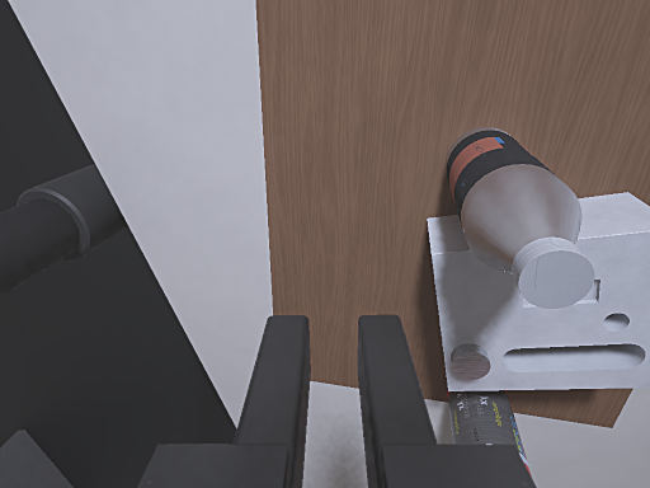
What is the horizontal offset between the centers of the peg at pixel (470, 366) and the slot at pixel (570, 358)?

about 0.08 metres

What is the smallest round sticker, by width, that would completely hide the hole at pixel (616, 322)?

about 0.02 metres

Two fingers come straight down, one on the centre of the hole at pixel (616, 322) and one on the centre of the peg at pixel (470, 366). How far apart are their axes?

about 0.11 metres

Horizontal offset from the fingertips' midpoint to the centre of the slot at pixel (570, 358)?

about 0.23 metres

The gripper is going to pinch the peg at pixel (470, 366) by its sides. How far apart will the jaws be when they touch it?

about 0.03 metres

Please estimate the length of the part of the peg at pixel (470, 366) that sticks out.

about 0.01 metres

